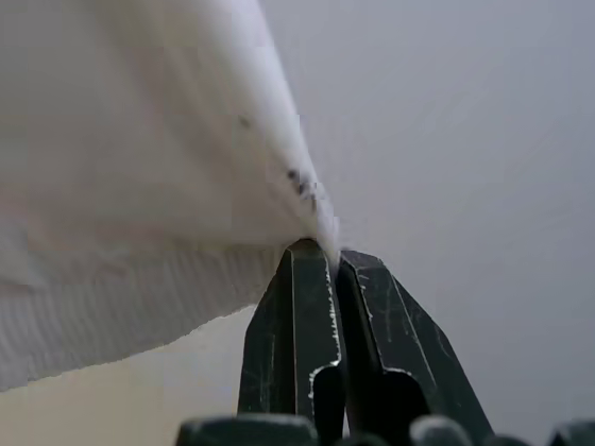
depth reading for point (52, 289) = 0.11 m
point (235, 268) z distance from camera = 0.11 m
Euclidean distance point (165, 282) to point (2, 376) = 0.05 m
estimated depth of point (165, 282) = 0.11 m
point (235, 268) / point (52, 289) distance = 0.05 m
